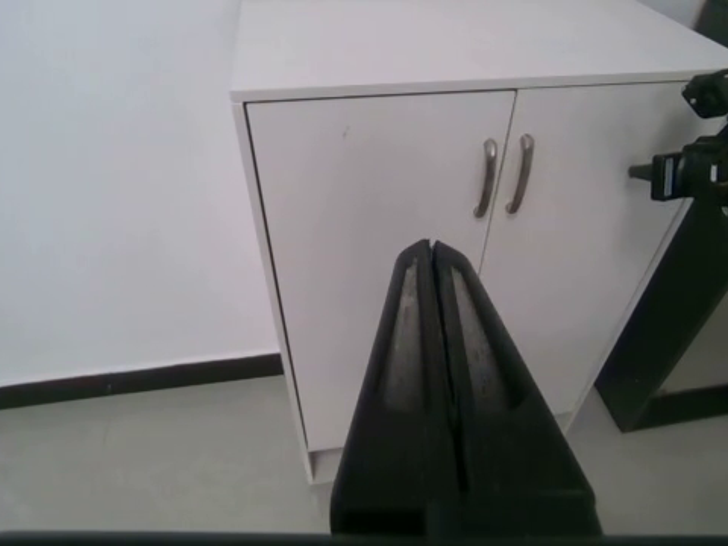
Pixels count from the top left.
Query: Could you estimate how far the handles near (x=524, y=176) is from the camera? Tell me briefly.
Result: Somewhere near 531 millimeters.
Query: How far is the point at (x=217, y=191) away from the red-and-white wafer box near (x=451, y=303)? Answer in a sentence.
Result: I don't see any red-and-white wafer box in this image.
